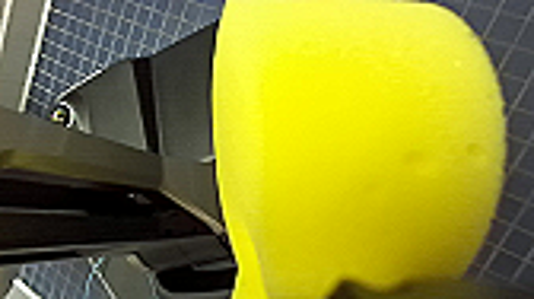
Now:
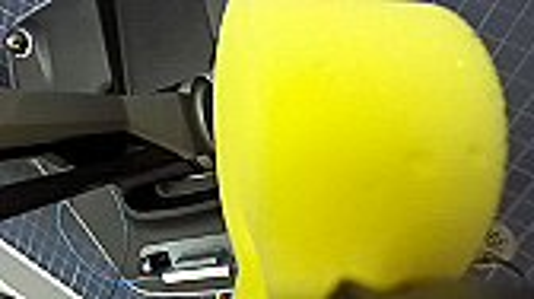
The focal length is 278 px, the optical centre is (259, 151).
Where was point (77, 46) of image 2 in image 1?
[116, 118]
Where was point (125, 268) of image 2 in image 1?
out of view
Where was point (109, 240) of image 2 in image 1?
out of view
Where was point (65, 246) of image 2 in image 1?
out of view
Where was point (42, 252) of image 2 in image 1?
out of view
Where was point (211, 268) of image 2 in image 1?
out of view
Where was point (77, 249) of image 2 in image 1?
out of view
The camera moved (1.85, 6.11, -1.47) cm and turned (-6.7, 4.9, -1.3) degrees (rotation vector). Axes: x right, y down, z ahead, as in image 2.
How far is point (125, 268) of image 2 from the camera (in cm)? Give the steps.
In image 1: out of view, so can't triangulate
Depth by eye ≈ 47.6 cm
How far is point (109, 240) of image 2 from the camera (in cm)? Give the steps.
In image 1: out of view, so can't triangulate
Depth by eye ≈ 47.7 cm
